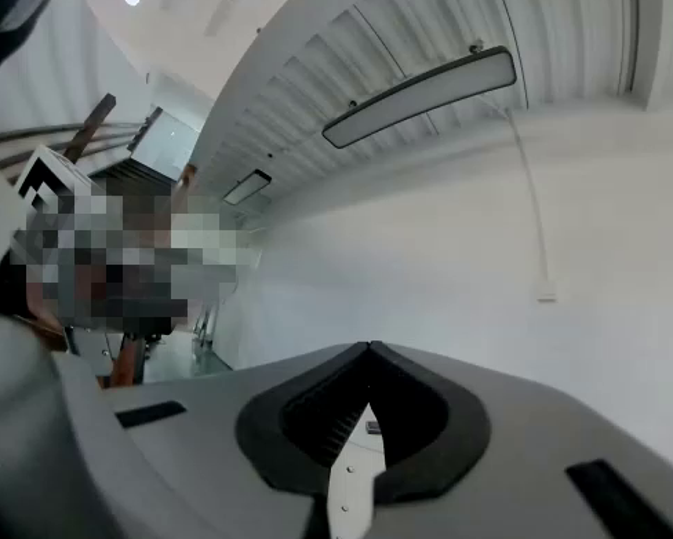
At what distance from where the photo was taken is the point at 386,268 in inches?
54.75

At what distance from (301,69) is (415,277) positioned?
1.633 m

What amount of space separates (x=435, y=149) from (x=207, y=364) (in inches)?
152.59

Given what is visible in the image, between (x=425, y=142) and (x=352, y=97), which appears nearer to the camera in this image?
(x=352, y=97)

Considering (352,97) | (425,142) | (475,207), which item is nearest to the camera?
(475,207)

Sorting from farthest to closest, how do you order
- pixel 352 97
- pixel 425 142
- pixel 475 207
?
pixel 425 142, pixel 352 97, pixel 475 207

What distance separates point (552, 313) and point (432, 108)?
120.6cm

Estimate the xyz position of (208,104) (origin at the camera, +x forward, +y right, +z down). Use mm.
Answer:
(2074, -1753, -2051)

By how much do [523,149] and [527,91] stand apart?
46.3 cm

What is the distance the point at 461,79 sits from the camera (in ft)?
2.078

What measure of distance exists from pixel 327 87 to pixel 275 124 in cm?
69.2

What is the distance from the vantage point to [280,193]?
3030mm

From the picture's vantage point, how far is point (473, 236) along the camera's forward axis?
3.281 feet

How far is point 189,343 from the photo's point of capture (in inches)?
135.47

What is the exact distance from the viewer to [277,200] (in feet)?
10.474

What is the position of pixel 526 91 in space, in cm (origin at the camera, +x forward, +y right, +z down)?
(72.5, 120.5, -115.3)

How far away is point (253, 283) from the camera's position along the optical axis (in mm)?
2886

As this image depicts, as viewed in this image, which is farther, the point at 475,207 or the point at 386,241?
the point at 386,241

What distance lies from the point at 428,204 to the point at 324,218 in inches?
43.37

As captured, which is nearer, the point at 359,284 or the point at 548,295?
the point at 548,295

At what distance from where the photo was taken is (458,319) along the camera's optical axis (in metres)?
0.970

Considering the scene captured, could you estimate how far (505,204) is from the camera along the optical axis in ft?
2.923

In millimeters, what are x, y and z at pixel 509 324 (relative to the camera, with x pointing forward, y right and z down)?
(779, 796, 286)
